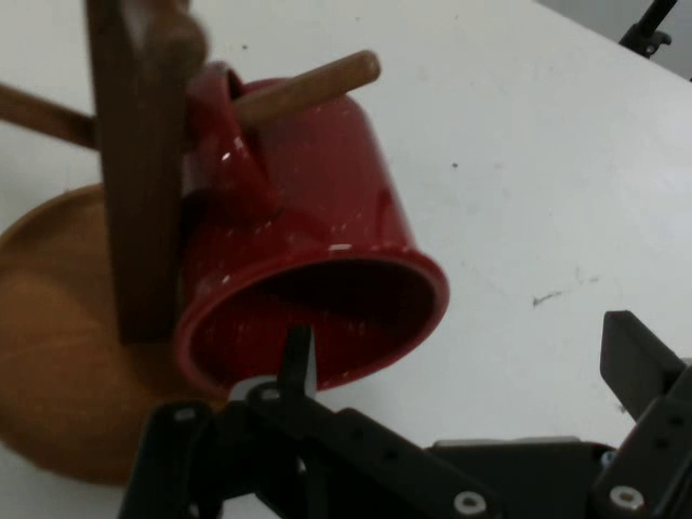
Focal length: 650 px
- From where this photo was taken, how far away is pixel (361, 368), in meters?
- 0.264 m
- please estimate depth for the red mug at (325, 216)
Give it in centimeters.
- 20.2 cm
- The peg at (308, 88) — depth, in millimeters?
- 183 mm
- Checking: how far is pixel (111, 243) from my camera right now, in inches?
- 8.5 in
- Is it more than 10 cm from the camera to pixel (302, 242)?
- Yes
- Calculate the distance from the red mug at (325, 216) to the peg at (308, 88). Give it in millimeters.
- 40 mm
